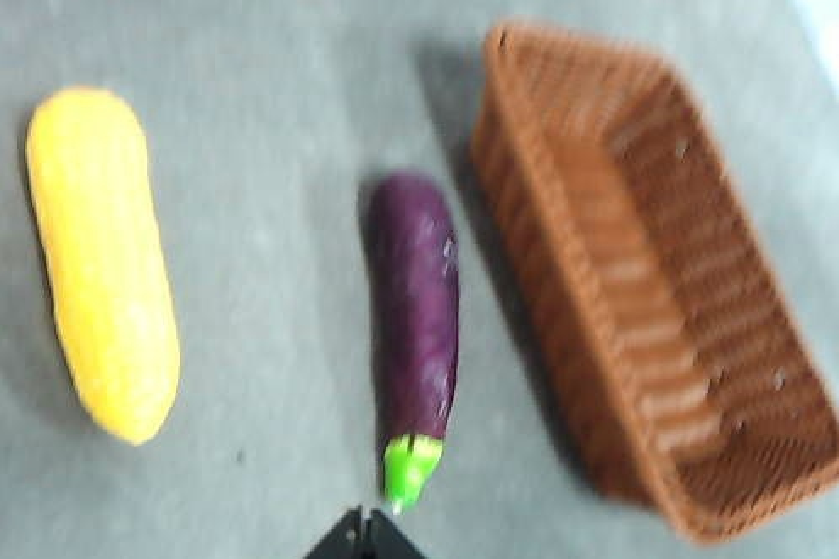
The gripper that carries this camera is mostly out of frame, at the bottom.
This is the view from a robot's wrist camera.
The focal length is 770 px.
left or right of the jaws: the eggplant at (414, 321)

right

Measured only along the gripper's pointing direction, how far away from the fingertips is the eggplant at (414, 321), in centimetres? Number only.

21.9

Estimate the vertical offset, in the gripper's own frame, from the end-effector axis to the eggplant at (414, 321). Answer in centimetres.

down 2.4

